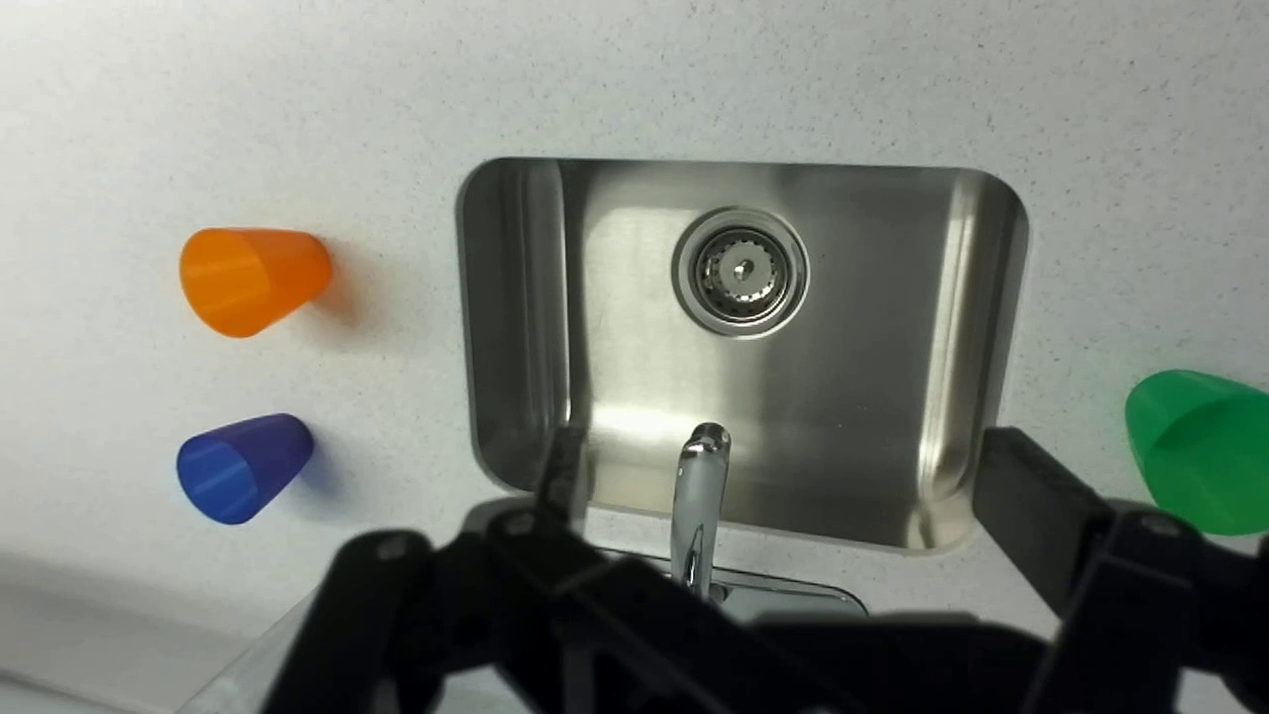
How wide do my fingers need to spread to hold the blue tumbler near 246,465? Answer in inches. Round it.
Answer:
3 in.
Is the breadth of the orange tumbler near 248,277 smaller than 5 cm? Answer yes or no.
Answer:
No.
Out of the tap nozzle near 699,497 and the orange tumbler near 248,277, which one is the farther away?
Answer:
The orange tumbler.
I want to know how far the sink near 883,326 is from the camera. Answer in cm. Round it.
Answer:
62 cm.
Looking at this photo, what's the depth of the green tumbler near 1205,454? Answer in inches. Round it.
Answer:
16 in.
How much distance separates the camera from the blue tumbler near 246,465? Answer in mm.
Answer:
556 mm.
